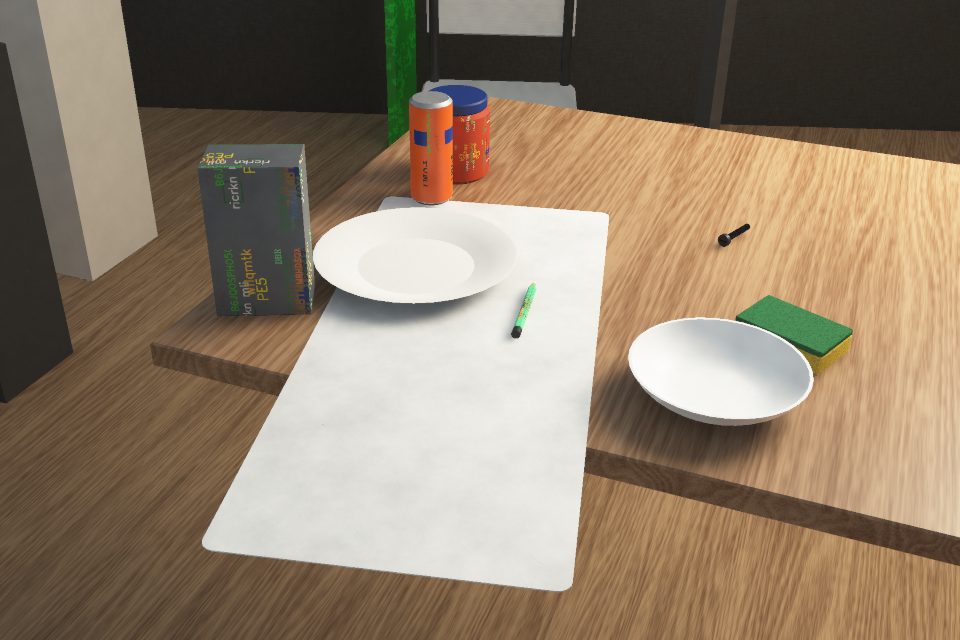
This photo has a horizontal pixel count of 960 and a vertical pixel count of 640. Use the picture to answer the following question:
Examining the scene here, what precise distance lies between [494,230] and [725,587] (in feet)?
3.571

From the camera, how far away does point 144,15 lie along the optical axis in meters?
3.994

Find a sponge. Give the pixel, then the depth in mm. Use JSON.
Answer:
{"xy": [800, 330], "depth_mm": 1052}

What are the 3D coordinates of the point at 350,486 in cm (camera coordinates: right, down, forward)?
(-10.7, 13.8, 88.1)

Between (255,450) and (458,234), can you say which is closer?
(255,450)

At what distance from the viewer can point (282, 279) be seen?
3.584 ft

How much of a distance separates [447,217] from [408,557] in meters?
0.558

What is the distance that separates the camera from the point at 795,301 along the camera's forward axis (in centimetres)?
115.5

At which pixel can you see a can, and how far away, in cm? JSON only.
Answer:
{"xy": [431, 147], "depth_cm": 130.2}

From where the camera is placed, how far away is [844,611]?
1.976m

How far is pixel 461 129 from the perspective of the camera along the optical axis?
1.360 meters

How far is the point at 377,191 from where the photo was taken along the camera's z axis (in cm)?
138.3

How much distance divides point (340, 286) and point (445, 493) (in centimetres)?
32.8

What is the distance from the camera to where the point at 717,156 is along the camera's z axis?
4.926 ft

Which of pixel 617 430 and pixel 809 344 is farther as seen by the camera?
pixel 809 344

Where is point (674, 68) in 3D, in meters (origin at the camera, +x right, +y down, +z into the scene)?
(0.734, -0.949, 4.011)

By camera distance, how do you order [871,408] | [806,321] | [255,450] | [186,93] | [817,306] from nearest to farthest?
[255,450] < [871,408] < [806,321] < [817,306] < [186,93]

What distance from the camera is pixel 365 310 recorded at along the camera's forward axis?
1.123 metres

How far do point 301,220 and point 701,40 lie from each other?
320.2 centimetres
